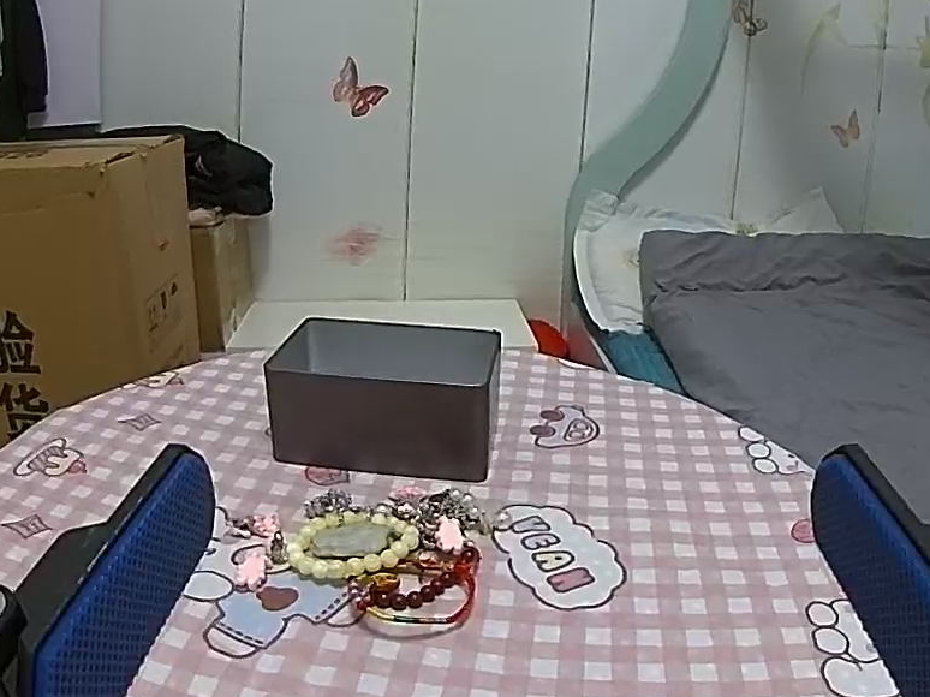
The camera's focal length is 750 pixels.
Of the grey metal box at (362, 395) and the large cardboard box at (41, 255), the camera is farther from the large cardboard box.
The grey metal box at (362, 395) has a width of 14.2 centimetres.
